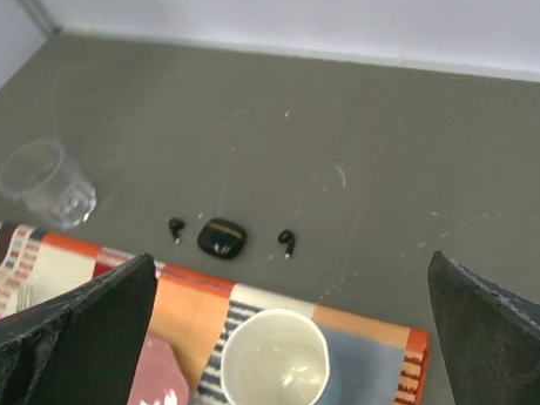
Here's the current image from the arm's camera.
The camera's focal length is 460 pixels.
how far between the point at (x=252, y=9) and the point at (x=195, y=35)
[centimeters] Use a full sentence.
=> A string stretched from the point at (x=252, y=9) to the point at (x=195, y=35) would measure 14.5 cm.
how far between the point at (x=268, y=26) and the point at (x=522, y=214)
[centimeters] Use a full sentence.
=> A string stretched from the point at (x=268, y=26) to the point at (x=522, y=214) would measure 47.5 cm.
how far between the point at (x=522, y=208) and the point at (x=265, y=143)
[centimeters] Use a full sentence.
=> A string stretched from the point at (x=522, y=208) to the point at (x=265, y=143) would measure 32.1 cm.
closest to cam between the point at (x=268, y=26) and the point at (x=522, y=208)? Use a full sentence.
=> When the point at (x=268, y=26) and the point at (x=522, y=208) are compared by distance to the camera, the closer is the point at (x=522, y=208).
